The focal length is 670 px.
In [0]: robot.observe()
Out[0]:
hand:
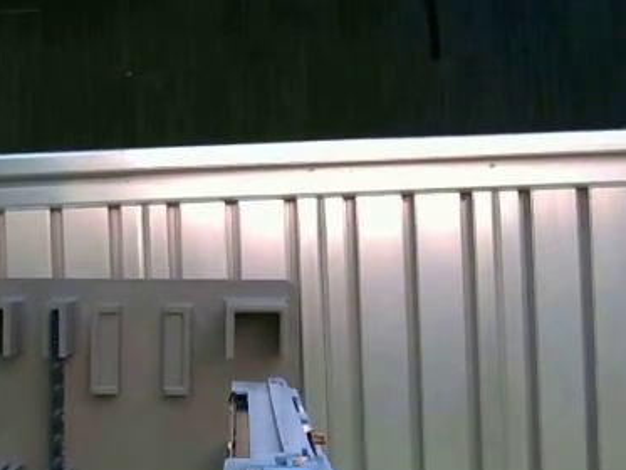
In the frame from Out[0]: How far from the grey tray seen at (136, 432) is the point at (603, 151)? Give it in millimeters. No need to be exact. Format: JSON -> {"value_mm": 366}
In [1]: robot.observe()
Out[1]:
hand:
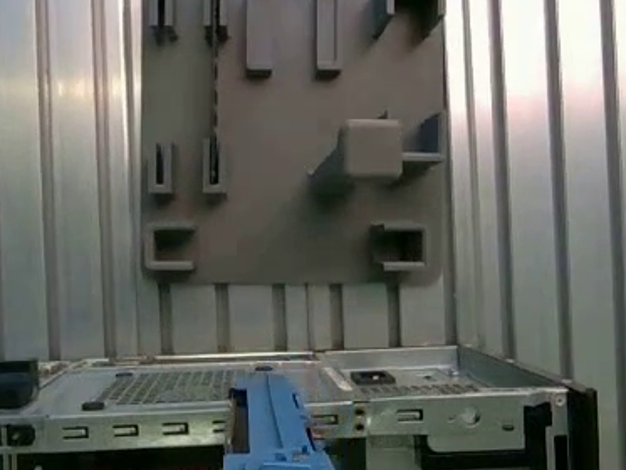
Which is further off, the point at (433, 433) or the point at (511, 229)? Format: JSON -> {"value": "point at (511, 229)"}
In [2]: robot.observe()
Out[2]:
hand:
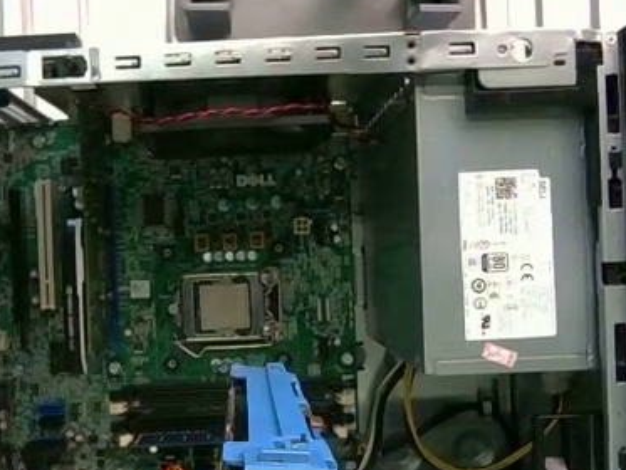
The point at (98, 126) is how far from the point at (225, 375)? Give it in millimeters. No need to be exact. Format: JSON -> {"value_mm": 183}
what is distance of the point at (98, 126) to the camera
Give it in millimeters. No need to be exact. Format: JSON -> {"value_mm": 410}
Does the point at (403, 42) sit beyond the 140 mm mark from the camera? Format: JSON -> {"value": true}
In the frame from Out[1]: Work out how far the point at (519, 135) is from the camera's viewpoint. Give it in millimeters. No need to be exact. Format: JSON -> {"value_mm": 485}
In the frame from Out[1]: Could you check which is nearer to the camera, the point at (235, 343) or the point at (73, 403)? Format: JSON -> {"value": "point at (73, 403)"}
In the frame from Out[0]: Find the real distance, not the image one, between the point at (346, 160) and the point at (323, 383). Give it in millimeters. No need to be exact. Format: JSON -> {"value_mm": 151}
